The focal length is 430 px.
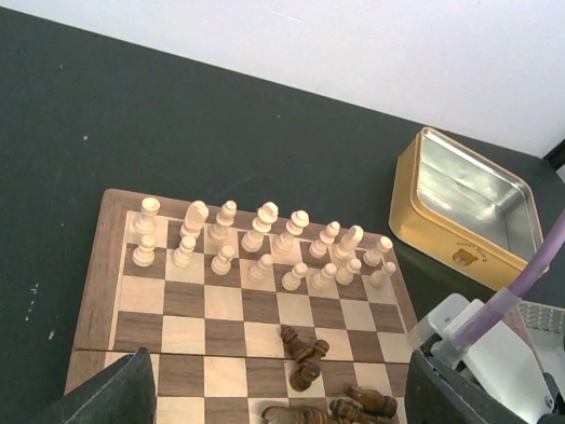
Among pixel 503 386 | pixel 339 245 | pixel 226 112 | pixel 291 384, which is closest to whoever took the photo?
pixel 503 386

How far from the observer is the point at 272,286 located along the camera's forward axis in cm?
35.5

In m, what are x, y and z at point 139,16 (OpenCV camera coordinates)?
(-0.190, -0.260, 0.571)

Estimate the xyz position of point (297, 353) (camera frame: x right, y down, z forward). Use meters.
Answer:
(0.011, 0.105, 0.310)

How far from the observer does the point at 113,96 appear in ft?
1.531

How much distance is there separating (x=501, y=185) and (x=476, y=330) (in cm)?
48.1

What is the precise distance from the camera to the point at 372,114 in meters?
0.680

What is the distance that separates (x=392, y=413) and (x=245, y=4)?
52.4cm

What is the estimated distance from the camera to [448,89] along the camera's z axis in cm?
73.4

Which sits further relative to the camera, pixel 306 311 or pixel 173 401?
pixel 306 311

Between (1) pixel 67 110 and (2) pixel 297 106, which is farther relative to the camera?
(2) pixel 297 106

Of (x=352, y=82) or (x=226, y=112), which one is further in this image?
(x=352, y=82)

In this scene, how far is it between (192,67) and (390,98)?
0.347 metres

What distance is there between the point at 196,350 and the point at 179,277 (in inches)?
2.35

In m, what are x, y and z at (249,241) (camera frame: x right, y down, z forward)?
(-0.029, 0.025, 0.364)

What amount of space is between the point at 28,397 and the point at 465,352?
0.849 feet

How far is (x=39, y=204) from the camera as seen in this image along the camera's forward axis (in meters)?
0.346

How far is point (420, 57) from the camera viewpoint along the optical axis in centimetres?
67.8

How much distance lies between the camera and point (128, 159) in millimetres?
415

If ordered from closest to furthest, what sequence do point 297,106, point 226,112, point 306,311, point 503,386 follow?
point 503,386
point 306,311
point 226,112
point 297,106

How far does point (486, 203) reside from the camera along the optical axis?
627 mm

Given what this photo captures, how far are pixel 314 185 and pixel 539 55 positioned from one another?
0.488m

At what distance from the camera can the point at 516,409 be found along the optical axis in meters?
0.206
